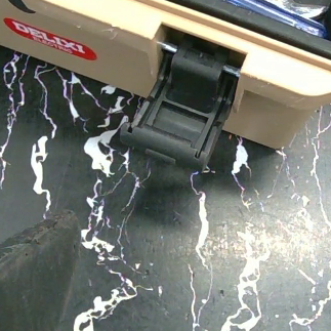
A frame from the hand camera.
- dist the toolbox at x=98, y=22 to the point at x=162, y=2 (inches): 1.4
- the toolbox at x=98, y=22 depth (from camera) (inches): 9.7
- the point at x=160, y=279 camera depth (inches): 14.6
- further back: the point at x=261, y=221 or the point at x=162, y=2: point at x=261, y=221
